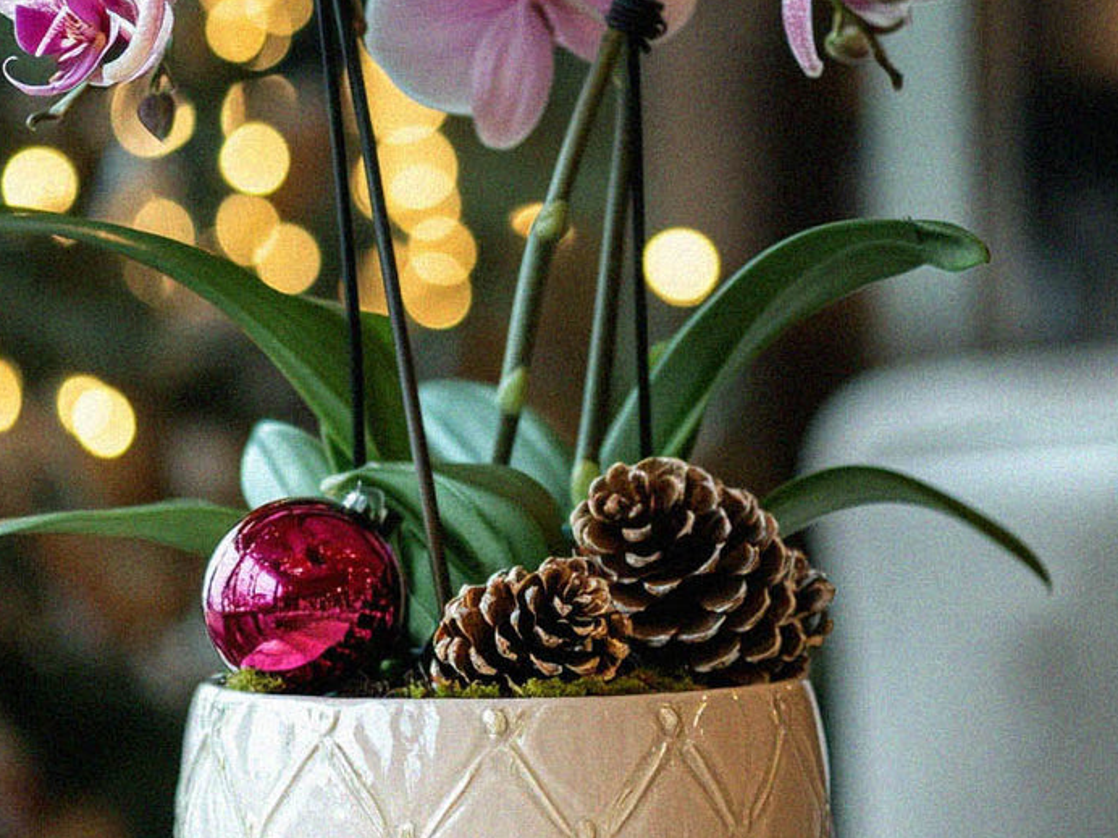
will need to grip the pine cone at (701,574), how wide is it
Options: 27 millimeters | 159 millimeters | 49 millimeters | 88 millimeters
49 millimeters
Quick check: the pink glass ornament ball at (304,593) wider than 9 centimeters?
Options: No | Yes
No
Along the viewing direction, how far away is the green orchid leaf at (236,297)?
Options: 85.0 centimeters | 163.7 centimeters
85.0 centimeters
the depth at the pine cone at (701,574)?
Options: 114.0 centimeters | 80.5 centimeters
80.5 centimeters
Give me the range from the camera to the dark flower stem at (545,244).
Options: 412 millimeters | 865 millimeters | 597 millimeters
865 millimeters
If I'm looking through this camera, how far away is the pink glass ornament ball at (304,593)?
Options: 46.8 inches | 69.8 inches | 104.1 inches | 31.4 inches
31.4 inches
